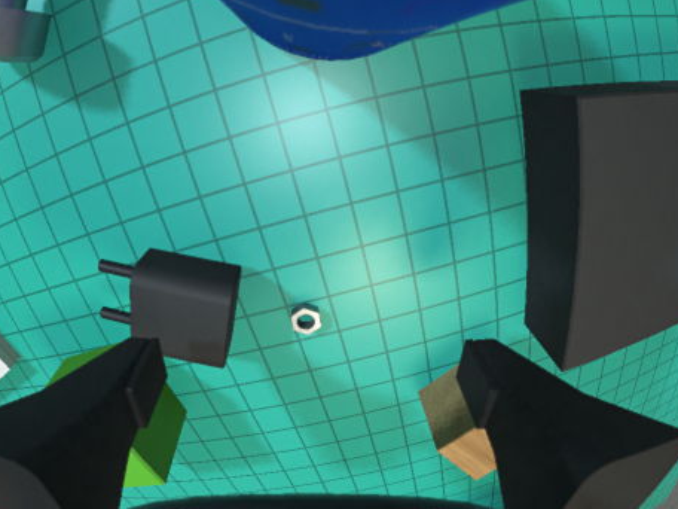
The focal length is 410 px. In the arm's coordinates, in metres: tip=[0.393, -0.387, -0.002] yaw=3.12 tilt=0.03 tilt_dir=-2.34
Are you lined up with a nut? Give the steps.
Nut: pixel (305, 325)
Spot straight below the gripper: (309, 297)
Gap right in the image ≈ -0.002 m
Gap up in the image ≈ -0.010 m
Image right, in the arm's axes = (cos(yaw), sin(yaw)) = (cos(3.12), sin(3.12)) = (-1.000, 0.022)
Image up, in the arm's axes = (-sin(yaw), cos(yaw)) = (-0.022, -1.000)
Move = gap right · image right + gap up · image up = -0.002 · (-1.000, 0.022) + (-0.010) · (-0.022, -1.000) = (0.002, 0.010) m
New position = tip + move = (0.393, -0.387) + (0.002, 0.010) = (0.395, -0.377) m
Length of the move = √(0.002² + 0.010²) = 0.010 m
Lined up (within 0.02 m)? 0.010 < 0.02, so yes
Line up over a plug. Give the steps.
Plug: pixel (180, 304)
Spot straight below the gripper: (309, 297)
Gap right in the image ≈ -0.039 m
Gap up in the image ≈ 0.010 m
Image right, in the arm's axes = (cos(yaw), sin(yaw)) = (cos(3.12), sin(3.12)) = (-1.000, 0.022)
Image up, in the arm's axes = (-sin(yaw), cos(yaw)) = (-0.022, -1.000)
Move = gap right · image right + gap up · image up = -0.039 · (-1.000, 0.022) + 0.010 · (-0.022, -1.000) = (0.039, -0.011) m
New position = tip + move = (0.393, -0.387) + (0.039, -0.011) = (0.432, -0.398) m
Length of the move = √(0.039² + (-0.011)²) = 0.041 m
Lined up already (within 0.02 m)? 0.041 ≥ 0.02, so no
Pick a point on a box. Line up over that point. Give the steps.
Box: pixel (637, 207)
Spot straight below the gripper: (309, 297)
Gap right in the image ≈ 0.099 m
Gap up in the image ≈ 0.046 m
Image right, in the arm's axes = (cos(yaw), sin(yaw)) = (cos(3.12), sin(3.12)) = (-1.000, 0.022)
Image up, in the arm's axes = (-sin(yaw), cos(yaw)) = (-0.022, -1.000)
Move = gap right · image right + gap up · image up = 0.099 · (-1.000, 0.022) + 0.046 · (-0.022, -1.000) = (-0.100, -0.044) m
New position = tip + move = (0.393, -0.387) + (-0.100, -0.044) = (0.293, -0.431) m
Length of the move = √((-0.100)² + (-0.044)²) = 0.109 m
Lined up already (within 0.02 m)? 0.109 ≥ 0.02, so no
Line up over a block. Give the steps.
Block: pixel (455, 426)
Spot straight below the gripper: (309, 297)
Gap right in the image ≈ 0.053 m
Gap up in the image ≈ -0.041 m
Image right, in the arm's axes = (cos(yaw), sin(yaw)) = (cos(3.12), sin(3.12)) = (-1.000, 0.022)
Image up, in the arm's axes = (-sin(yaw), cos(yaw)) = (-0.022, -1.000)
Move = gap right · image right + gap up · image up = 0.053 · (-1.000, 0.022) + (-0.041) · (-0.022, -1.000) = (-0.052, 0.042) m
New position = tip + move = (0.393, -0.387) + (-0.052, 0.042) = (0.341, -0.345) m
Length of the move = √((-0.052)² + 0.042²) = 0.067 m
Lined up already (within 0.02 m)? 0.067 ≥ 0.02, so no
